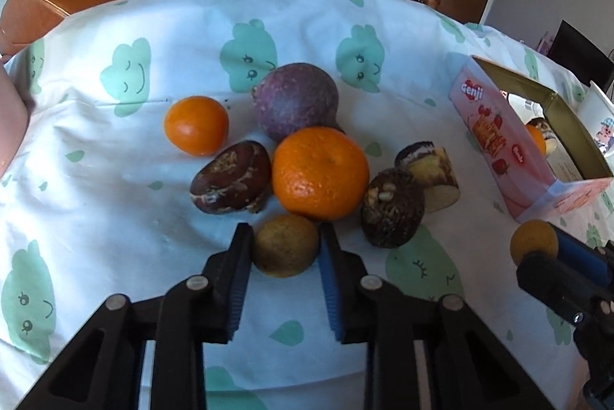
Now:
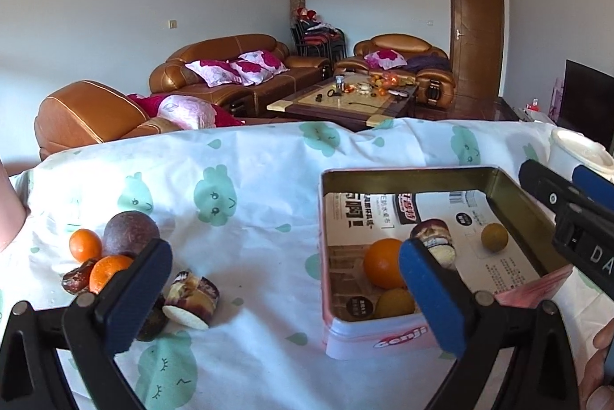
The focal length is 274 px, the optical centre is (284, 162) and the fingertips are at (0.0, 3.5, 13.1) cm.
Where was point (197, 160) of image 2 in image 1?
[342, 15]
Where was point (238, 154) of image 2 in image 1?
[383, 18]
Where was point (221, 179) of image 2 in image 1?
[371, 41]
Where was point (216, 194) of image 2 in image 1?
[362, 57]
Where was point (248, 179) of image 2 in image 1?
[397, 46]
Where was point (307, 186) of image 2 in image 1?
[441, 66]
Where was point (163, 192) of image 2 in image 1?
[294, 48]
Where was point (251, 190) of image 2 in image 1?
[401, 58]
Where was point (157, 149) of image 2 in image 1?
out of view
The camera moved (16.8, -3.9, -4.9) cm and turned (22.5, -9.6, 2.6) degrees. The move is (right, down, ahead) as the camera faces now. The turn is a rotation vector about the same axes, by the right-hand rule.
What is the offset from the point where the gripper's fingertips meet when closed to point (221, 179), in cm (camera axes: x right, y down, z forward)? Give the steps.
Match in image 1: (371, 41)
Lens distortion: noticeable, but triangulation still works here
With the camera's turn undone = (371, 41) rotated by (-22.5, 9.6, -2.6) degrees = (411, 147)
Parallax in x = 411 - 221 = 190 px
Pixels from centre = 411 - 284 = 127 px
Depth = (focal length * move right - pixels from centre * move ahead) / parallax = (274 * 16.8 - 127 * (-4.9)) / 190 = (4603.2 - (-622.3)) / 190 = 5225.5 / 190 = 27.5 cm
Right of the camera = (x - centre x) * depth / focal length = (221 - 284) * 27.5 / 274 = -6.3 cm
Down from the camera = (y - centre y) * depth / focal length = (179 - 162) * 27.5 / 274 = 1.7 cm
Offset = (right, down, depth) - fingertips = (-6.3, 1.7, 27.5) - (0.0, 3.5, 13.1) = (-6.3, -1.8, 14.4) cm
Between the fingers? no
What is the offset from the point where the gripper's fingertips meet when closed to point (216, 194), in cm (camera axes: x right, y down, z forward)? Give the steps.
Match in image 1: (362, 57)
Lens distortion: small
With the camera's turn undone = (362, 57) rotated by (-22.5, 9.6, -2.6) degrees = (405, 162)
Parallax in x = 405 - 216 = 189 px
Pixels from centre = 405 - 284 = 121 px
Depth = (focal length * move right - pixels from centre * move ahead) / parallax = (274 * 16.8 - 121 * (-4.9)) / 189 = (4603.2 - (-592.9)) / 189 = 5196.1 / 189 = 27.5 cm
Right of the camera = (x - centre x) * depth / focal length = (216 - 284) * 27.5 / 274 = -6.8 cm
Down from the camera = (y - centre y) * depth / focal length = (194 - 162) * 27.5 / 274 = 3.2 cm
Offset = (right, down, depth) - fingertips = (-6.8, 3.2, 27.5) - (0.0, 3.5, 13.1) = (-6.8, -0.3, 14.4) cm
Between the fingers? no
